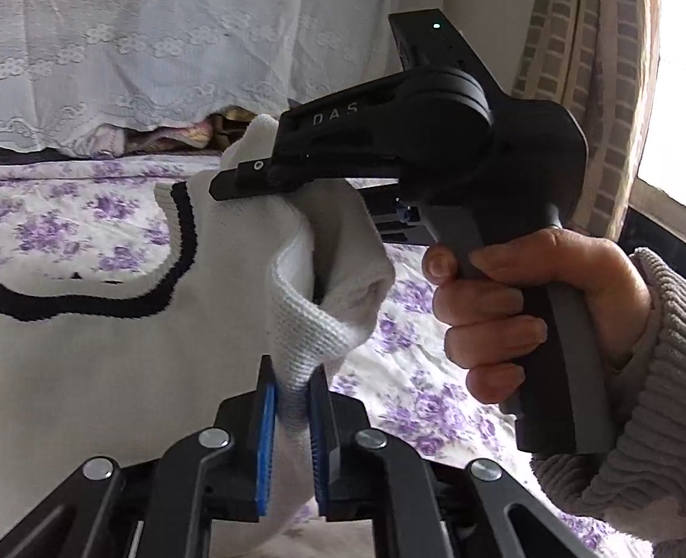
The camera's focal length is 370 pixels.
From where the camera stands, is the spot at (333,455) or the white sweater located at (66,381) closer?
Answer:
Looks like the spot at (333,455).
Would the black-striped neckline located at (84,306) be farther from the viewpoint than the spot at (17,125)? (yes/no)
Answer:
no
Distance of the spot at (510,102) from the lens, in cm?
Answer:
Estimated at 11.8cm.
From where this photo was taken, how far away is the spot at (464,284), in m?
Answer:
0.136m, roughly.
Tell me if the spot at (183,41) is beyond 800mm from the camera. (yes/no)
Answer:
no
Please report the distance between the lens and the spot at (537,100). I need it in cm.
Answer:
It's roughly 11.6cm from the lens.
